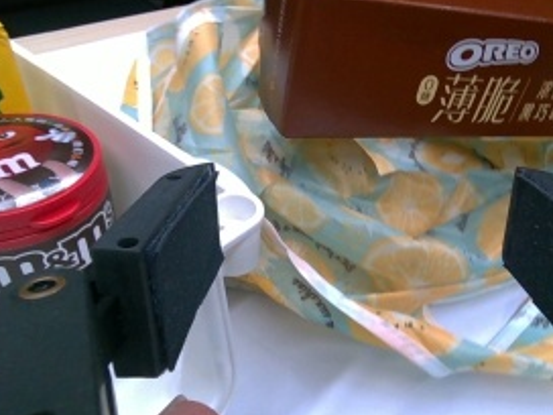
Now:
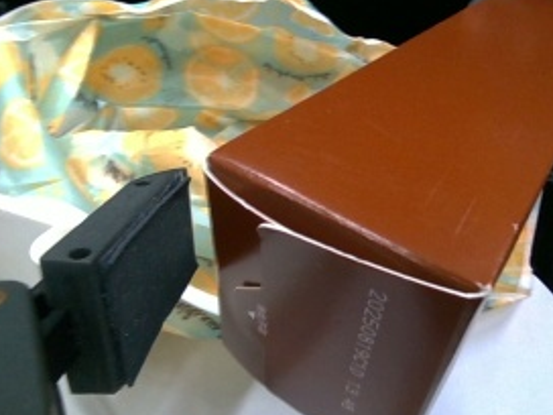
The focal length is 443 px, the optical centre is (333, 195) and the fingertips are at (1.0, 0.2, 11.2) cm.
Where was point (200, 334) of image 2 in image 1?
[314, 318]
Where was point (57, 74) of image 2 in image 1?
[238, 54]
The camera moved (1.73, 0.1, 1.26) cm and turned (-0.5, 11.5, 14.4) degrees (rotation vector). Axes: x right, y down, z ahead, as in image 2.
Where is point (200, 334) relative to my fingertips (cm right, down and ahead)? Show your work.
In image 1: (314, 318)
Lens distortion: small
Without the rotation = (314, 318) rotated by (0.5, -11.5, -14.4) degrees = (256, 329)
Shift in x = 256 - 200 = 56 px
Pixels from centre = 256 - 333 = -77 px
Depth = (focal length · move right - pixels from centre · move ahead) / shift = (443 · 1.73 - (-77) · 1.26) / 56 = (766.39 - (-97.02)) / 56 = 863.41 / 56 = 15.4 cm
Right of the camera = (x - centre x) · depth / focal length = (200 - 333) · 15.4 / 443 = -4.6 cm
Down from the camera = (y - centre y) · depth / focal length = (334 - 195) · 15.4 / 443 = 4.8 cm
From the fingertips = (right, down, depth) - fingertips = (-4.6, 4.8, 15.4) - (1.0, 0.2, 11.2) = (-5.6, 4.6, 4.2) cm
Would closing now pinch that exact spot? no
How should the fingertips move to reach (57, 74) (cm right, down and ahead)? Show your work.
In image 1: (238, 54)
Lens distortion: small
Without the rotation = (238, 54) rotated by (0.5, -11.5, -14.4) degrees = (104, 81)
Shift in x = 104 - 57 = 47 px
Pixels from centre = 104 - 333 = -229 px
Depth = (focal length · move right - pixels from centre · move ahead) / shift = (443 · 1.73 - (-229) · 1.26) / 47 = (766.39 - (-288.54)) / 47 = 1054.93 / 47 = 22.4 cm
Right of the camera ≈ -14.1 cm
Down from the camera ≈ -6.2 cm
From the fingertips = (right, down, depth) - fingertips = (-14.1, -6.2, 22.4) - (1.0, 0.2, 11.2) = (-15.1, -6.4, 11.2) cm
Would closing now pinch that exact spot? no
